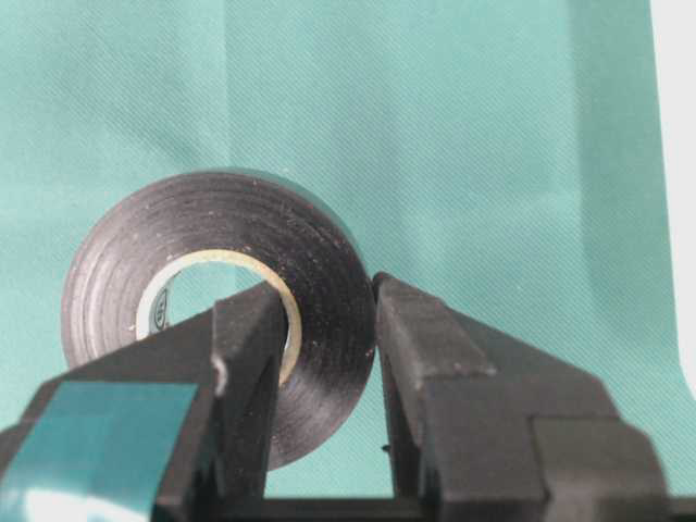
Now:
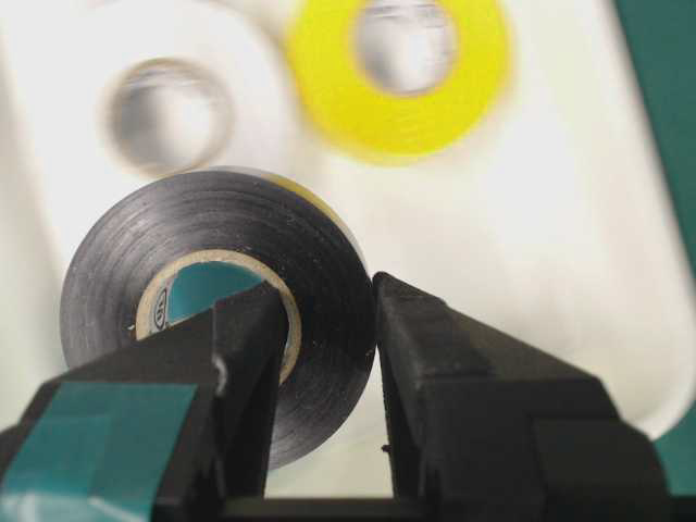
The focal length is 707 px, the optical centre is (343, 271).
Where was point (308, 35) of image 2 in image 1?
out of view
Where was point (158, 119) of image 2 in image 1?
out of view
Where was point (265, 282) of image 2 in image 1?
moved
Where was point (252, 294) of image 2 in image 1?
moved
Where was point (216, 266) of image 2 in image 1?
moved
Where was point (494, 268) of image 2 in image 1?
out of view
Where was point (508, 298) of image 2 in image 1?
out of view
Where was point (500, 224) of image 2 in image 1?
out of view
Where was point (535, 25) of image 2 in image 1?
out of view
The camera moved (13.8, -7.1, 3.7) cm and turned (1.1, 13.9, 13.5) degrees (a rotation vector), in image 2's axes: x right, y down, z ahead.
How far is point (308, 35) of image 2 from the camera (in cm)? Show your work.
Match in image 1: out of view, so can't triangulate
Estimated depth ~ 22.7 cm
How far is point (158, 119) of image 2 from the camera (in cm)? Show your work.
Match in image 1: out of view, so can't triangulate
Estimated depth ~ 22.2 cm
